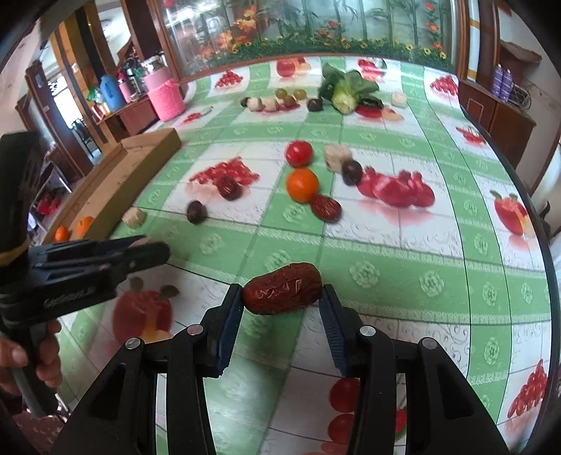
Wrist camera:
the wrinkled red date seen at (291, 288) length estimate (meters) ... 0.04
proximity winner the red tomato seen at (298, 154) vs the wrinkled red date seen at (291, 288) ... wrinkled red date
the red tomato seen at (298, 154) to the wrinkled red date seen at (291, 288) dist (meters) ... 0.15
